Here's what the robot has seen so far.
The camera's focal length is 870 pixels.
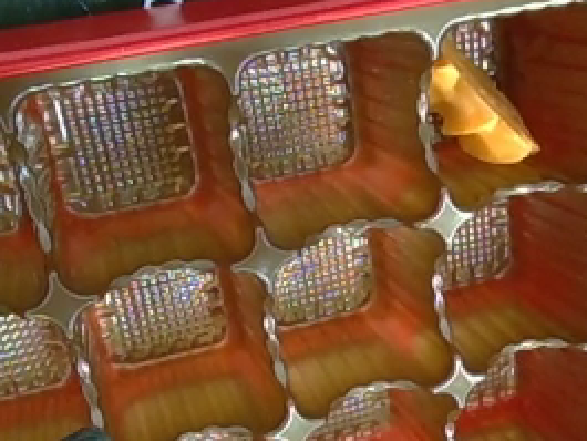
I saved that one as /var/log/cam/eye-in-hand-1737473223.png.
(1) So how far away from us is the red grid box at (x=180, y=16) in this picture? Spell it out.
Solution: eighteen centimetres
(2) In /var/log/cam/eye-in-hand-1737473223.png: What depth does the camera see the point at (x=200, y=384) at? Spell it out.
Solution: twenty-two centimetres
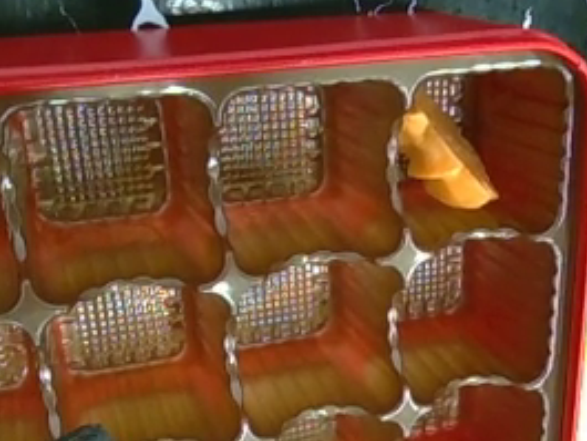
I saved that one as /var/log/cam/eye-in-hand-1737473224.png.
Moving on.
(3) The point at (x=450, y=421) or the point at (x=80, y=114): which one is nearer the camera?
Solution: the point at (x=80, y=114)
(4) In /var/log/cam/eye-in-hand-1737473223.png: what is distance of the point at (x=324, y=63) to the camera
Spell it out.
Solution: twenty-three centimetres
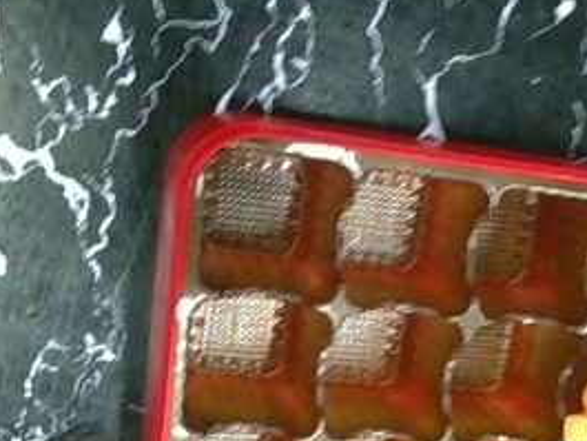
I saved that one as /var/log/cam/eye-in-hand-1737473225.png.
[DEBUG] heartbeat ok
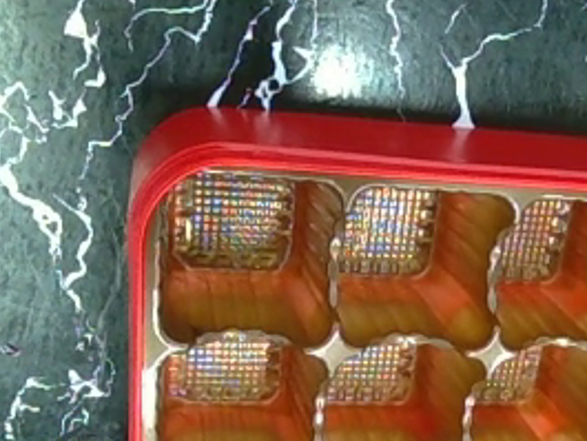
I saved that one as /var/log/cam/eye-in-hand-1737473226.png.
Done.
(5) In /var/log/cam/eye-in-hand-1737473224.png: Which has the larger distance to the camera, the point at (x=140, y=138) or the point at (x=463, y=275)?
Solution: the point at (x=463, y=275)
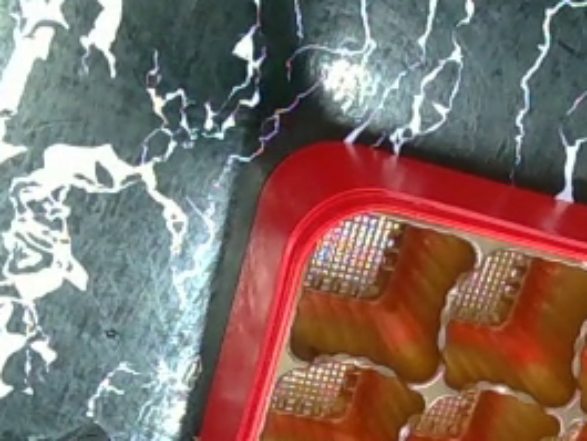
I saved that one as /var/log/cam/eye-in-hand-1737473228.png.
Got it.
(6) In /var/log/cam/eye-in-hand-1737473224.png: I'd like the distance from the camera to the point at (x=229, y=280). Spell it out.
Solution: nineteen centimetres
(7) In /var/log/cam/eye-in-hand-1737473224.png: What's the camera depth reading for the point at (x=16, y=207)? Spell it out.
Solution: nineteen centimetres
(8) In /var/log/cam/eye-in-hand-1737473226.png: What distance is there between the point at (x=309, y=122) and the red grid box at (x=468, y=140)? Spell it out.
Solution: four centimetres
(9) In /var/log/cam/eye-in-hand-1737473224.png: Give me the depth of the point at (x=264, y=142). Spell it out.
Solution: twenty-four centimetres
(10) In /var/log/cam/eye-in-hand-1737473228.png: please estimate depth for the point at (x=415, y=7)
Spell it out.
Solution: twenty-five centimetres
